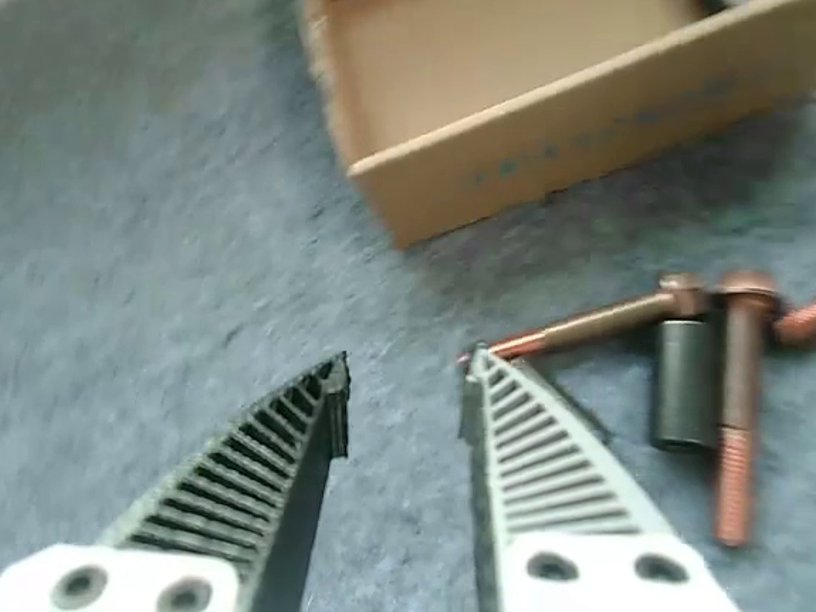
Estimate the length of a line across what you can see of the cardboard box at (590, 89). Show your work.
True span ≈ 16.1 cm
Opposite edges: (321, 89), (812, 89)
Span in pixels = 812 - 321 = 491 px
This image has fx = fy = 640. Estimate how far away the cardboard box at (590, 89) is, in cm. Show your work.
Distance = focal length * true span / span in pixels = 640 * 16.1 / 491 = 21.0 cm
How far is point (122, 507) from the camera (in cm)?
23.1
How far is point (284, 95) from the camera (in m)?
0.297
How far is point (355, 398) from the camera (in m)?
0.219
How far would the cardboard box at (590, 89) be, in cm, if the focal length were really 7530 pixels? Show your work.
Distance = focal length * true span / span in pixels = 7530 * 16.1 / 491 = 246.9 cm
